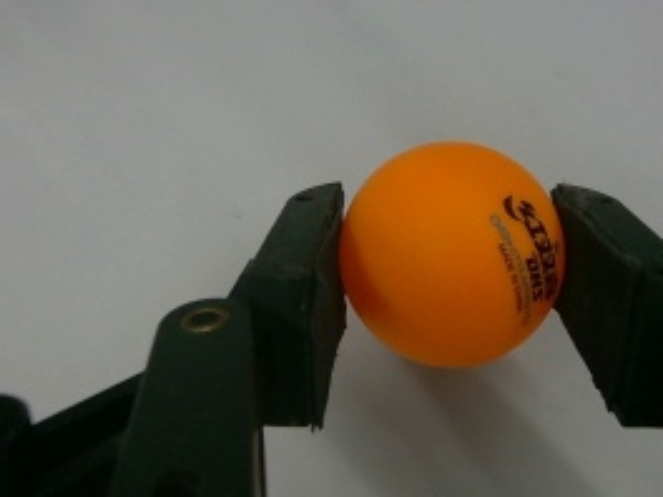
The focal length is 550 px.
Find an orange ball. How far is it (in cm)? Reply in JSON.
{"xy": [450, 254], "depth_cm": 6.9}
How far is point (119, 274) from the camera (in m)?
0.138
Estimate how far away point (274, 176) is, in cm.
15.2
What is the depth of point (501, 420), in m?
0.125
